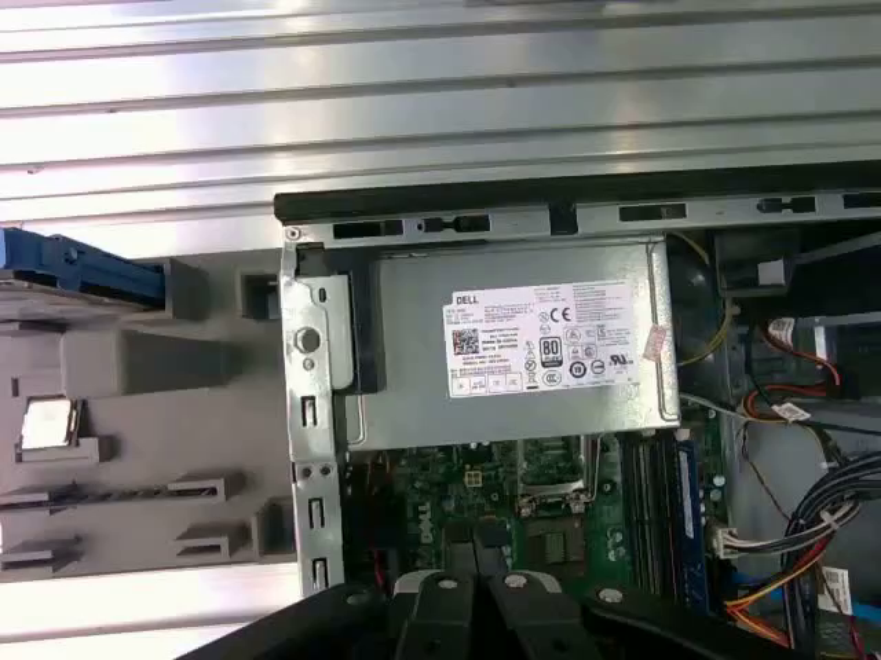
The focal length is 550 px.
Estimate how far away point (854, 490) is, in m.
0.304
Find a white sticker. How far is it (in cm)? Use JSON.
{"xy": [545, 337], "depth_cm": 22.1}
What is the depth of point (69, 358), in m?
0.229
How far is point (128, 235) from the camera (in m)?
0.376
